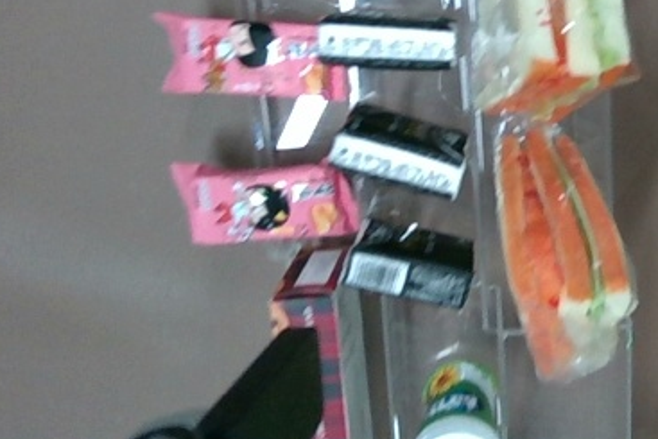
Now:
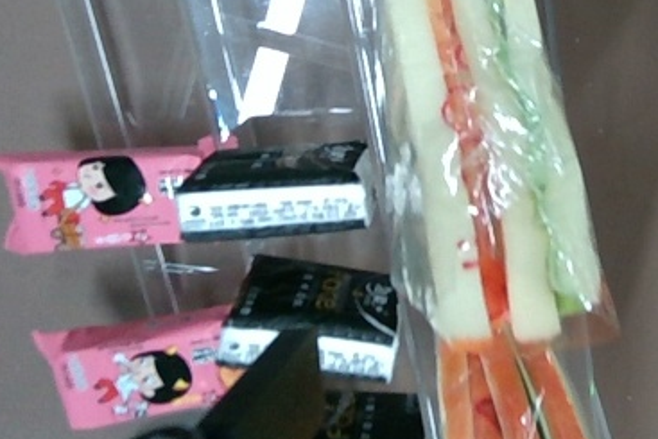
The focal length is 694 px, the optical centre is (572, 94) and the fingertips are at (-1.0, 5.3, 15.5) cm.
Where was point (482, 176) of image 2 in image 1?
out of view
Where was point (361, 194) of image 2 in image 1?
[451, 41]
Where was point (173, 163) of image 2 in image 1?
[298, 31]
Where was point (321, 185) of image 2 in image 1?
[423, 30]
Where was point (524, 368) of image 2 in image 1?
[562, 167]
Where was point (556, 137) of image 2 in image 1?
out of view
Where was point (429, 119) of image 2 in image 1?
out of view
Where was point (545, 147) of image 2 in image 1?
out of view
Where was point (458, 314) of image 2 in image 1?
[536, 48]
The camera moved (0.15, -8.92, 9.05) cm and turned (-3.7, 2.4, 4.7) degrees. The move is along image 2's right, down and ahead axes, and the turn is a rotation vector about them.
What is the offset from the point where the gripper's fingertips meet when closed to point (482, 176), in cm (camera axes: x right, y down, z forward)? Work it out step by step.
In image 1: out of view, so can't triangulate
Depth by eye: about 19.6 cm
Right of the camera = (x - centre x) * depth / focal length = (482 - 572) * 19.6 / 694 = -2.5 cm
Down from the camera = (y - centre y) * depth / focal length = (176 - 94) * 19.6 / 694 = 2.3 cm
Offset = (right, down, depth) - fingertips = (-2.5, 2.3, 19.6) - (-1.0, 5.3, 15.5) = (-1.5, -3.0, 4.1) cm
Would the fingertips close on that exact spot? no
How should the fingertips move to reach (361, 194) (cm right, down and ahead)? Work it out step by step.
In image 1: (451, 41)
Lens distortion: small
Without the rotation = (451, 41) rotated by (3.7, -2.4, -4.7) degrees = (414, 7)
Parallax in y = 7 - 194 = -187 px
Pixels from centre = 7 - 94 = -87 px
Depth = (focal length * move down - pixels from centre * move ahead) / parallax = (694 * (-8.92) - (-87) * 9.05) / (-187) = (-6190.48 - (-787.35)) / (-187) = -5403.13 / (-187) = 28.9 cm
Right of the camera = (x - centre x) * depth / focal length = (361 - 572) * 28.9 / 694 = -8.8 cm
Down from the camera = (y - centre y) * depth / focal length = (194 - 94) * 28.9 / 694 = 4.2 cm
Offset = (right, down, depth) - fingertips = (-8.8, 4.2, 28.9) - (-1.0, 5.3, 15.5) = (-7.8, -1.1, 13.4) cm
Would the fingertips close on that exact spot? no
